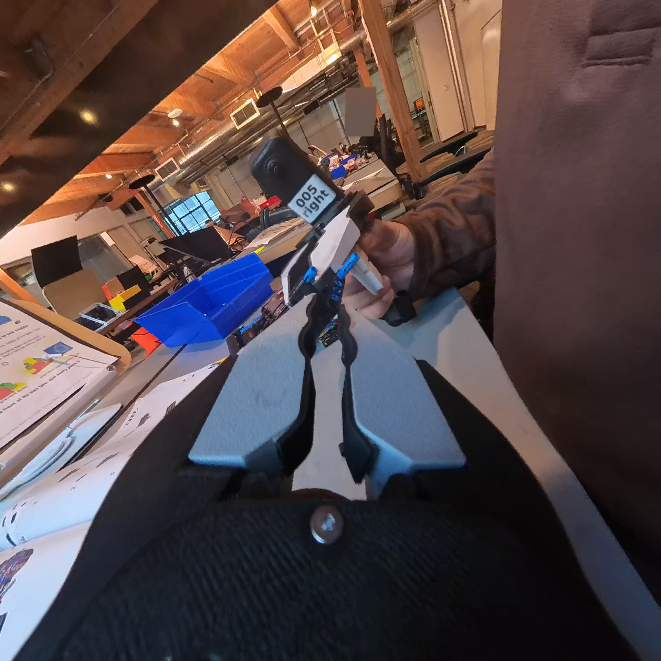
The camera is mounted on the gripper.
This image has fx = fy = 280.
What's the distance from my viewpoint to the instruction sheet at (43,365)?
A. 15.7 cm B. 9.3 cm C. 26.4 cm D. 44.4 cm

D.

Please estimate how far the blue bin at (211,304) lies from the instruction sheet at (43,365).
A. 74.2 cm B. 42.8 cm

B.

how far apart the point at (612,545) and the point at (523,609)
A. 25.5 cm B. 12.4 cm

B.

